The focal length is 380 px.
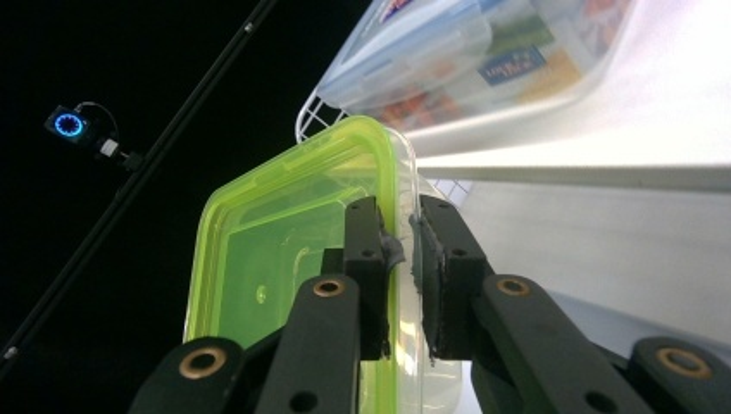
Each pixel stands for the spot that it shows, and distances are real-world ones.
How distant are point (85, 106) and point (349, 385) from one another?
1231 mm

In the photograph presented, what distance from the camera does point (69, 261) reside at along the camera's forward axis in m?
0.989

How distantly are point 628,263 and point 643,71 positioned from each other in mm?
199

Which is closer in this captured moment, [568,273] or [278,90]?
[568,273]

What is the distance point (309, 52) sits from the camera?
125.6cm

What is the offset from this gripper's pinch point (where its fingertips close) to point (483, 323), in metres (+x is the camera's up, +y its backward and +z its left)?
(-0.015, 0.043, -0.013)

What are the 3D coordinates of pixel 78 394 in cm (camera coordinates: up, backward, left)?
(-51.3, -101.7, 78.2)

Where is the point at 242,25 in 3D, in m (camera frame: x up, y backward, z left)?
(0.561, -1.153, 0.379)

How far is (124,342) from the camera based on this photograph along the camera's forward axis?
1.059m

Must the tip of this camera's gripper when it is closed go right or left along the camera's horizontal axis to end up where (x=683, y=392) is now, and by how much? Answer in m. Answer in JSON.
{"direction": "right", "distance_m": 0.033}

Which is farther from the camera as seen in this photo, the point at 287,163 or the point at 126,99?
the point at 126,99

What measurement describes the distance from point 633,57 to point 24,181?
4.124 feet

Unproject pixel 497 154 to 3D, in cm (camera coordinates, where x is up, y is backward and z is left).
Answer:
(2.7, -19.1, -6.8)

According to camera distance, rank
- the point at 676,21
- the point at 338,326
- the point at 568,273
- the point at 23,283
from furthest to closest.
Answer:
the point at 23,283 → the point at 568,273 → the point at 676,21 → the point at 338,326

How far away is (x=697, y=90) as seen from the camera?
13.1cm

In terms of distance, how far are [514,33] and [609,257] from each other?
0.785 feet

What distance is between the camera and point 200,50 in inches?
43.56

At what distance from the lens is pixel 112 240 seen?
3.369 ft

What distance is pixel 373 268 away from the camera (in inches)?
3.10

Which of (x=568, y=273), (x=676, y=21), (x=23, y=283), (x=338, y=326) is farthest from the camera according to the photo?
(x=23, y=283)

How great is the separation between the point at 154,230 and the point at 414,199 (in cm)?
114.6

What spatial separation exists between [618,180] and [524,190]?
29.1 centimetres

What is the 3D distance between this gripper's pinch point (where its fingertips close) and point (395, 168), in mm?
22

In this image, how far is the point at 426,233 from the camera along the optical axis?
0.091 meters

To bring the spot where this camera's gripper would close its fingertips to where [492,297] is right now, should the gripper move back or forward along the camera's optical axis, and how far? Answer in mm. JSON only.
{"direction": "back", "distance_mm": 45}

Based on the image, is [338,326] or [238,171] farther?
[238,171]

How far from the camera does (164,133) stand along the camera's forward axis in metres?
1.067
